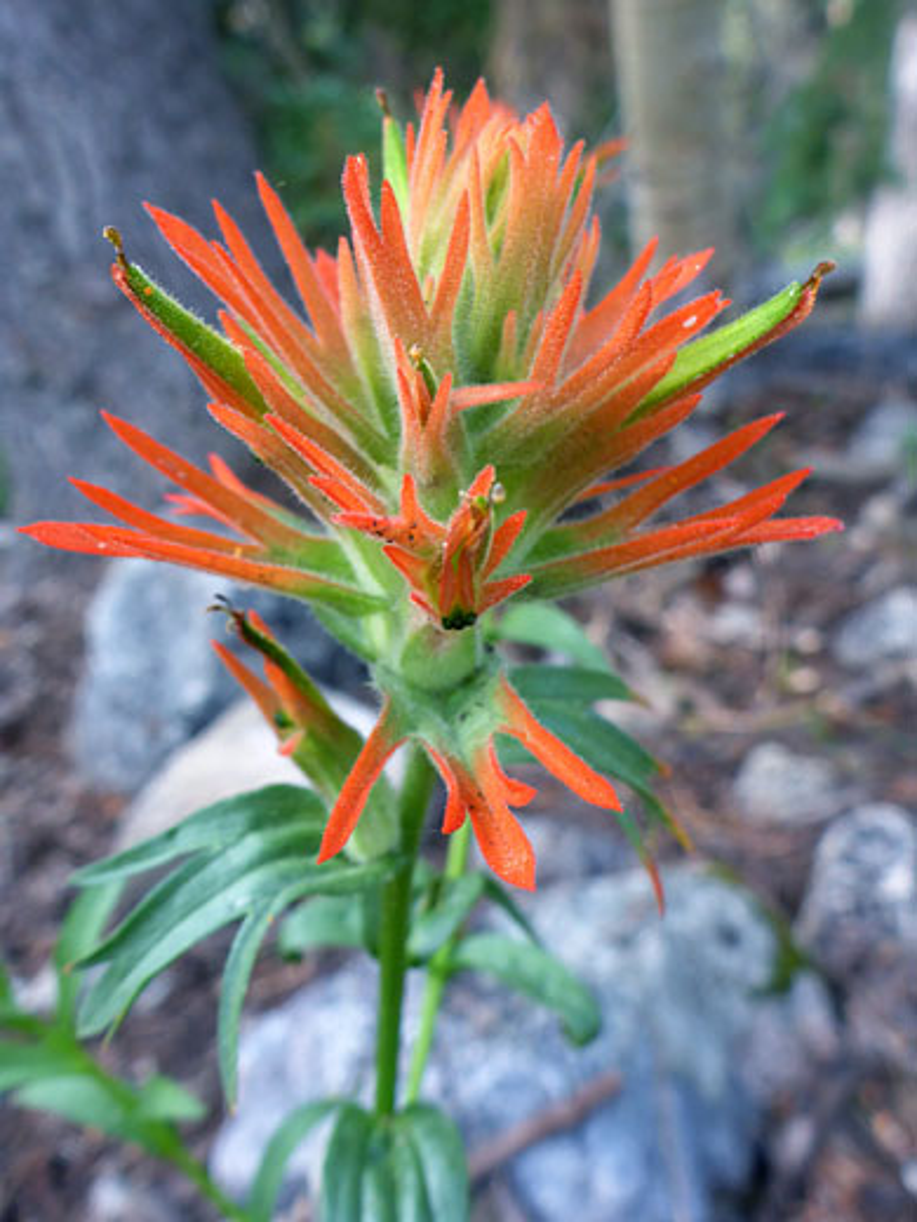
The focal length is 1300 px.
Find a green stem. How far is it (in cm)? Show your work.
Location: (400, 929)
Opposite edges: (382, 1112), (415, 746)
Apparent size = √((415 - 382)² + (1112 - 746)²) = 367 px
Real size ≈ 3.9 cm
Distance from the camera = focal length × real size / apparent size = 1300 × 3.9 / 367 = 13.8 cm
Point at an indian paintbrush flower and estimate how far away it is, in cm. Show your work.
Location: (443, 440)
Opposite edges: (323, 856), (541, 109)
Apparent size = √((541 - 323)² + (856 - 109)²) = 778 px
Real size ≈ 7.1 cm
Distance from the camera = focal length × real size / apparent size = 1300 × 7.1 / 778 = 11.9 cm
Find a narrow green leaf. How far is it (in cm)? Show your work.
Location: (205, 915)
Opposite edges: (81, 1006), (386, 861)
Apparent size = √((386 - 81)² + (1006 - 861)²) = 338 px
Real size ≈ 3.3 cm
Distance from the camera = focal length × real size / apparent size = 1300 × 3.3 / 338 = 12.7 cm
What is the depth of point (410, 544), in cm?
10.7
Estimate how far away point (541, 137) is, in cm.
11.4
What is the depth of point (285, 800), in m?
0.136
